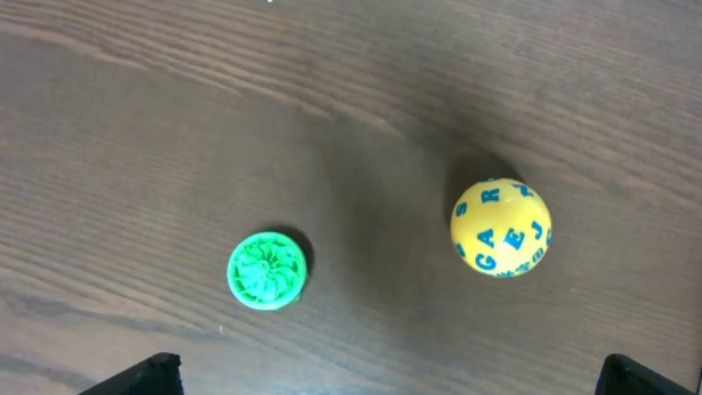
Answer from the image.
depth of the green disc toy Maybe 0.287 meters.
depth of the yellow lettered ball Maybe 0.261 meters.
Looking at the green disc toy, how wide is it? That'd be about 0.053 meters.
Length of the straight line joining the yellow lettered ball near (501, 227) and the green disc toy near (270, 270)? ~0.151 meters
Tell me the width of the yellow lettered ball in the real world. That'd be about 0.063 meters.
